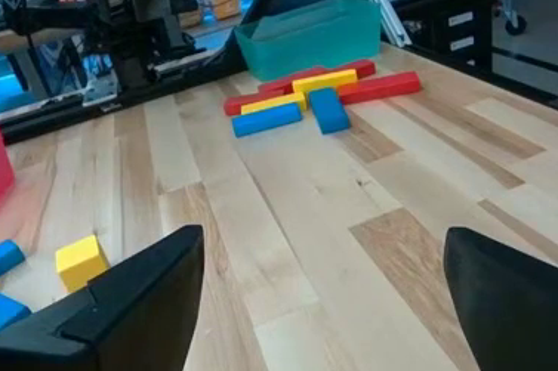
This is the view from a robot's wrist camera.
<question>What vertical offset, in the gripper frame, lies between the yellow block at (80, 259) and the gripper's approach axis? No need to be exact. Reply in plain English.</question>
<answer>The up/down move of the end effector in its own frame that lines it up with the yellow block at (80, 259) is 113 millimeters down.</answer>
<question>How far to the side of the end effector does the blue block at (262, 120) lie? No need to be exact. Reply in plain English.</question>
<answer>Laterally, the blue block at (262, 120) lies away from the gripper tips by 28 millimeters left.</answer>
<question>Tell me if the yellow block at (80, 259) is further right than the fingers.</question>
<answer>No.</answer>
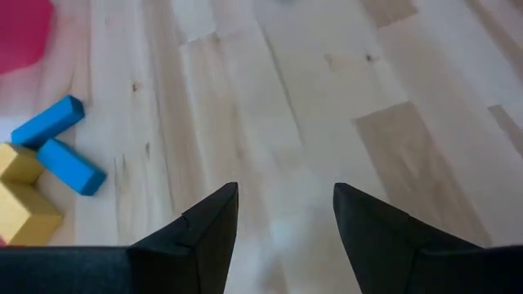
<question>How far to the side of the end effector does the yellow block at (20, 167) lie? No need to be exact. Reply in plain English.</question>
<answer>Laterally, the yellow block at (20, 167) lies away from the gripper tips by 245 millimeters left.</answer>
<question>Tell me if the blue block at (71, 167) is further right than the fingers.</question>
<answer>No.</answer>
